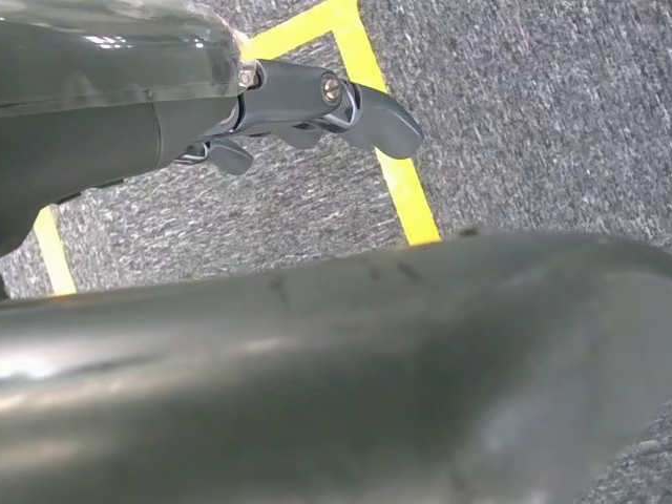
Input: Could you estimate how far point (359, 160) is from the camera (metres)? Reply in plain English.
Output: Along the camera's viewing axis, point (359, 160) is 0.623 m out.
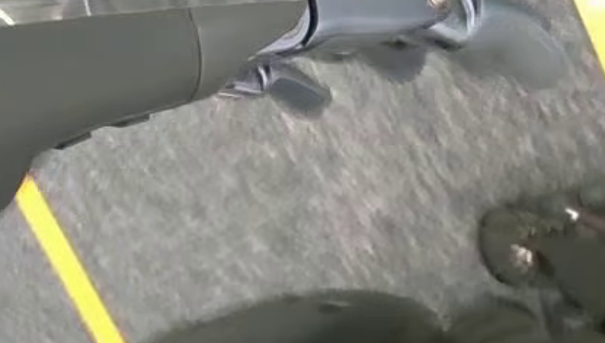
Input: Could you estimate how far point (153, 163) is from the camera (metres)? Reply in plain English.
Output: Along the camera's viewing axis, point (153, 163) is 0.790 m out.
